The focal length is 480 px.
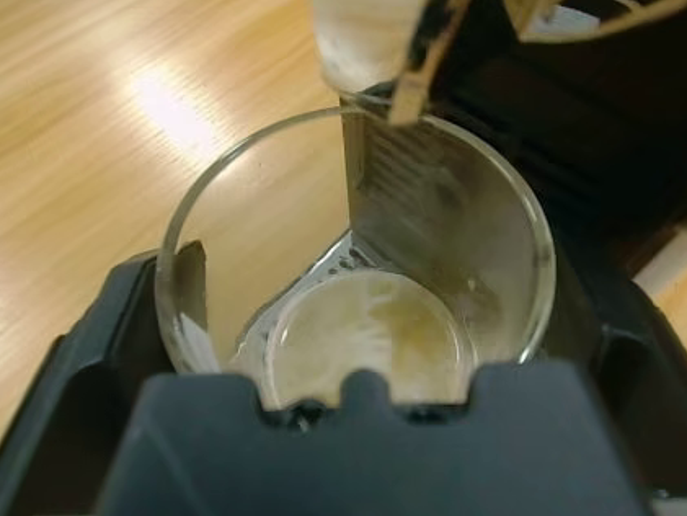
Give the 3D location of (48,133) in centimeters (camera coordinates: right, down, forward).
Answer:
(-15.7, -6.6, 26.2)

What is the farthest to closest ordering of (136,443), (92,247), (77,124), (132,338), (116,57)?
1. (116,57)
2. (77,124)
3. (92,247)
4. (132,338)
5. (136,443)

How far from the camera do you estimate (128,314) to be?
8.8 cm

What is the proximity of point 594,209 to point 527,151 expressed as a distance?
0.018 metres

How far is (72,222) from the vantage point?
23.1cm

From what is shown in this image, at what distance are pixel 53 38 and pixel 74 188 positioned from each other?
127 millimetres

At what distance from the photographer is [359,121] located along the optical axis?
0.106 m

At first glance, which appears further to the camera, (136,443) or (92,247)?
(92,247)

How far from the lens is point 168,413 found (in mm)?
52

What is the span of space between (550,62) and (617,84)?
10 mm

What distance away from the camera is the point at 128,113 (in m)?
0.267

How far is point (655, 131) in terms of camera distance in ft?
0.245

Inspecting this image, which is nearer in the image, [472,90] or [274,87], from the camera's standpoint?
[472,90]

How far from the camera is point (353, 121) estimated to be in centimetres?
10.6

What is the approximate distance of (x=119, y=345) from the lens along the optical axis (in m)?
0.082

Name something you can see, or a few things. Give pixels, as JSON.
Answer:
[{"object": "clear glass", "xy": [359, 260]}, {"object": "coffee", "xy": [364, 333]}]

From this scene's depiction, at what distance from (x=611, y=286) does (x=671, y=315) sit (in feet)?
0.448

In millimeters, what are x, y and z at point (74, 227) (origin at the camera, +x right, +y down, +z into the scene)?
(-126, -14, 230)
